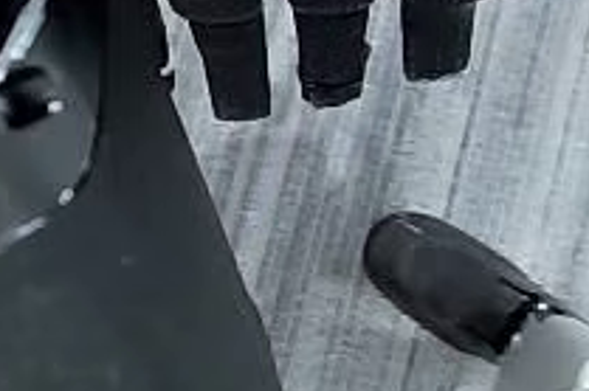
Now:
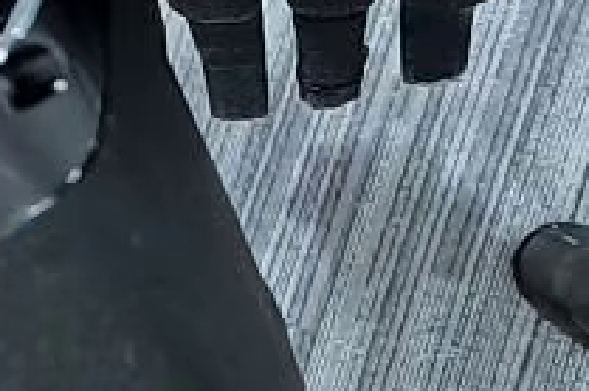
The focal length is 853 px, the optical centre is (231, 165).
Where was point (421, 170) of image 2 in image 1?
[303, 175]
